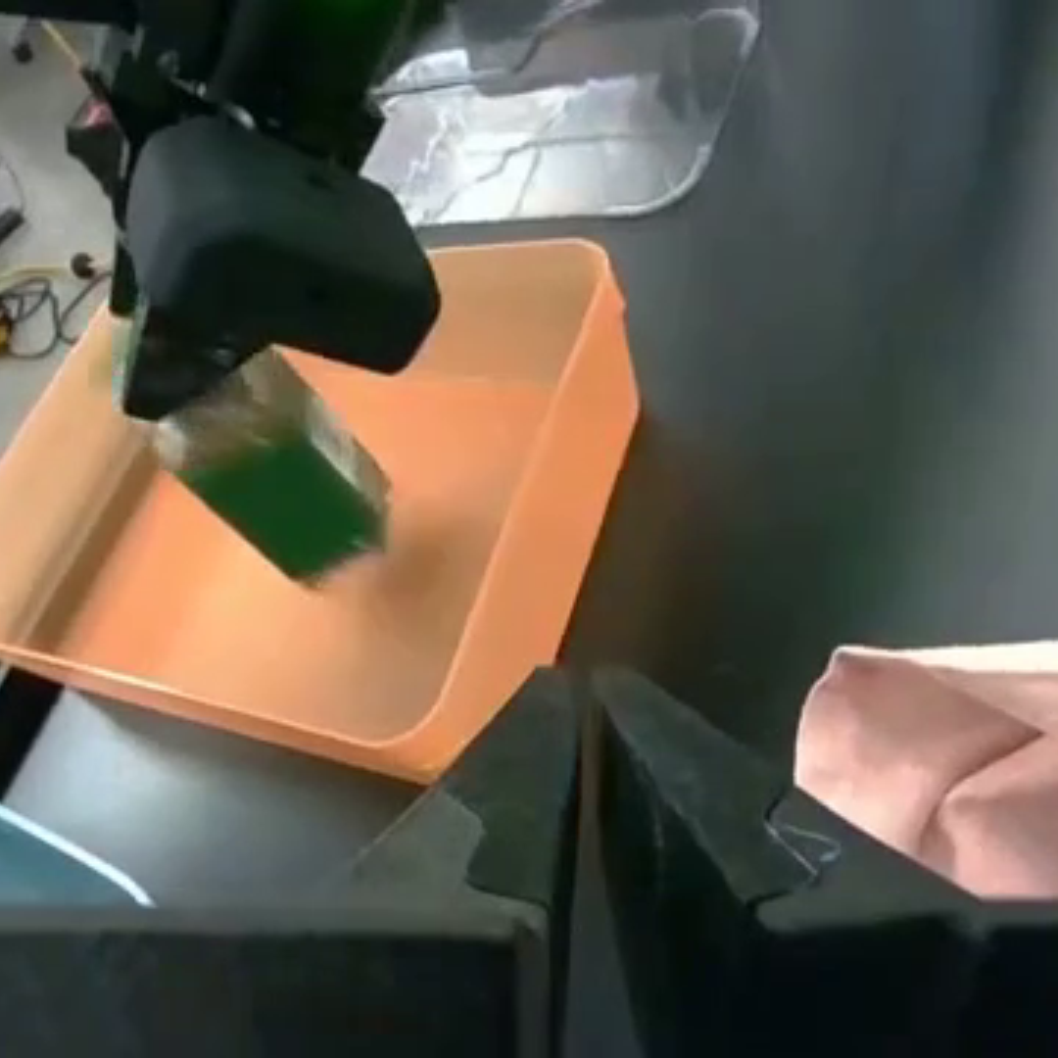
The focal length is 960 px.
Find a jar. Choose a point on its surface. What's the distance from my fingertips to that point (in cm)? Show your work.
Where the fingertips would meet: pixel (584, 704), depth ≈ 11.0 cm
Jar: pixel (283, 483), depth ≈ 30.8 cm
Forward = object depth - fingertip depth = 30.8 - 11.0 = 19.8 cm
Right of the fingertips ≈ -7.9 cm
Down from the fingertips ≈ -3.7 cm
Distance = √(forward² + right² + down²) = √(19.8² + (-7.9)² + (-3.7)²) = 21.6 cm
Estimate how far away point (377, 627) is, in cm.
36.2
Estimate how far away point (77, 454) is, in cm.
43.6
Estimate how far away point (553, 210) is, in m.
0.452
